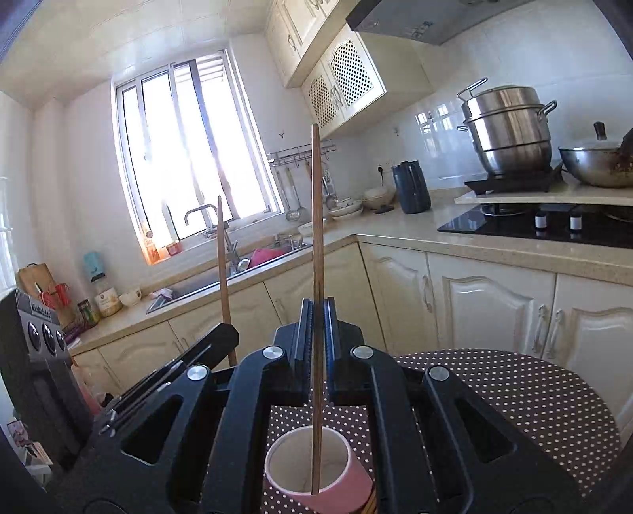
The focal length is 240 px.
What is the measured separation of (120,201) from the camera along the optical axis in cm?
106.2

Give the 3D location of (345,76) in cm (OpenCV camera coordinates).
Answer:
(13.2, -81.2, 97.7)

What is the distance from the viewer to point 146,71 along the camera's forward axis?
1.044 metres

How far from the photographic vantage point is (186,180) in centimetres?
130.9

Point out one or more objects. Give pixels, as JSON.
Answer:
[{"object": "dotted counter", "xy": [514, 395]}]

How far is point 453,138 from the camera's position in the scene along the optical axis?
950mm

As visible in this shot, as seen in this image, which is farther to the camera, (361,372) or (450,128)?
(450,128)

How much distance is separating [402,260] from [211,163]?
4.064 feet

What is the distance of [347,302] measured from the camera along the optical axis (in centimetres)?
101.0

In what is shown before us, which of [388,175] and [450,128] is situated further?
[388,175]

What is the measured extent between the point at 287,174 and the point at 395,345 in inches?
44.13

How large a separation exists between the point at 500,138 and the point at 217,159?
143.5 centimetres

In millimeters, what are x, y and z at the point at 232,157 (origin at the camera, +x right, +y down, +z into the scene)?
(-535, -543, 1397)

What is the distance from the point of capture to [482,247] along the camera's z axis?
44.8cm

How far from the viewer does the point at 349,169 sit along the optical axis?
1548 millimetres

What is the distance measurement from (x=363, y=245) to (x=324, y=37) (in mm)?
1016

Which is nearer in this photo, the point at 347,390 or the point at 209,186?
the point at 347,390

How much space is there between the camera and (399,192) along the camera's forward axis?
1.004m
